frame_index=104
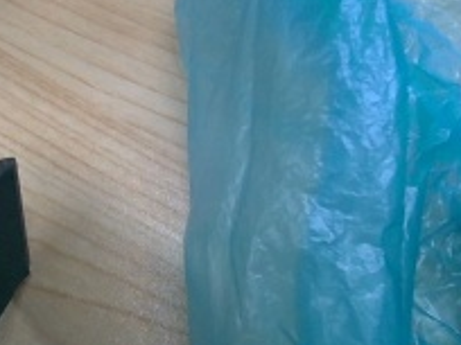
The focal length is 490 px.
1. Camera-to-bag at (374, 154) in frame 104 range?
84 millimeters
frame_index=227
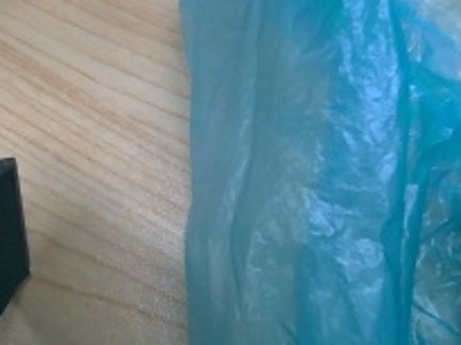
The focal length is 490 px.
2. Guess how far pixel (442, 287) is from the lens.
83 millimeters
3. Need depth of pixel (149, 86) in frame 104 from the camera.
115 millimeters
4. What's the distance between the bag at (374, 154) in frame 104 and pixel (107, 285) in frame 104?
56 millimeters
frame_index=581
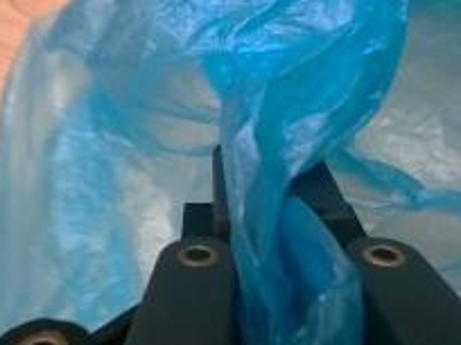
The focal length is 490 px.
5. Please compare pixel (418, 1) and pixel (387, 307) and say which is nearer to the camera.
pixel (387, 307)
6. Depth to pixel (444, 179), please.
154 millimeters
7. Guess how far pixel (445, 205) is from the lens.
149 millimeters
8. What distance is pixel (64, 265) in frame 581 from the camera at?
177 millimeters
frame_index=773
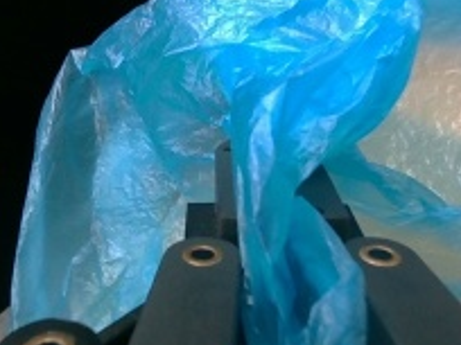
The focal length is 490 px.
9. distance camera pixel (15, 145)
1290 millimeters
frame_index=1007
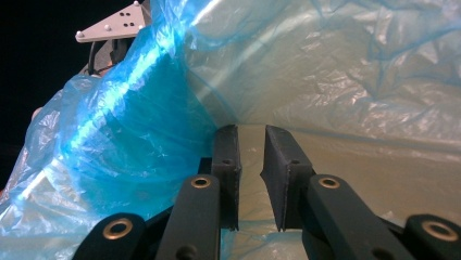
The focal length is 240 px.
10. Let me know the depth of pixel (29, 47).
1093 millimeters
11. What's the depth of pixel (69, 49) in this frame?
1246 millimeters
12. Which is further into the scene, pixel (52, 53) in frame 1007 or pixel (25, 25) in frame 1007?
pixel (52, 53) in frame 1007
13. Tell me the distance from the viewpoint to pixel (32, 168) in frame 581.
197 millimeters
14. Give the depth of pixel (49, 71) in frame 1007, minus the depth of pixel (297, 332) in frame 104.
1153 millimeters
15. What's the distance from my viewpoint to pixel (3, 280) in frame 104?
79 millimeters
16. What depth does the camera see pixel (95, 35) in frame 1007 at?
252 millimeters
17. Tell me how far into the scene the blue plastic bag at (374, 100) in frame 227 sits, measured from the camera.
85 millimeters
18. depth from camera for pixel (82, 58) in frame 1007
1325 millimeters
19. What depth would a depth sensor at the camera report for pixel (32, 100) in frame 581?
210 millimeters
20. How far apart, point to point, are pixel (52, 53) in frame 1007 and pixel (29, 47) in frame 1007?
101 millimeters
